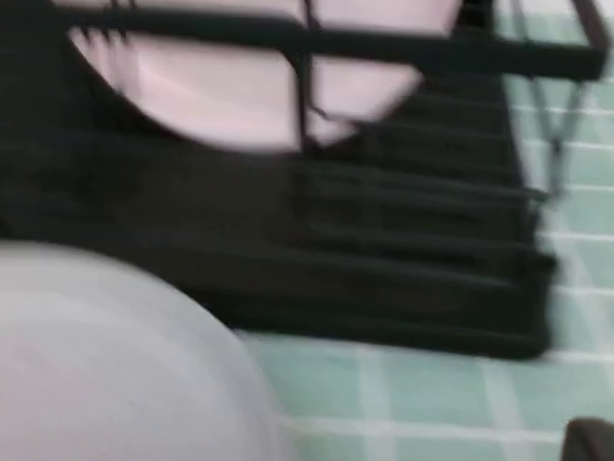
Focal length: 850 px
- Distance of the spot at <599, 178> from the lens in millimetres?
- 493 mm.
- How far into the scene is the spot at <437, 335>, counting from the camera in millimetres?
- 375 mm.
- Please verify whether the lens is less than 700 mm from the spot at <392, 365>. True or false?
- True.
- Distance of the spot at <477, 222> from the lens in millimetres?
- 428 mm.
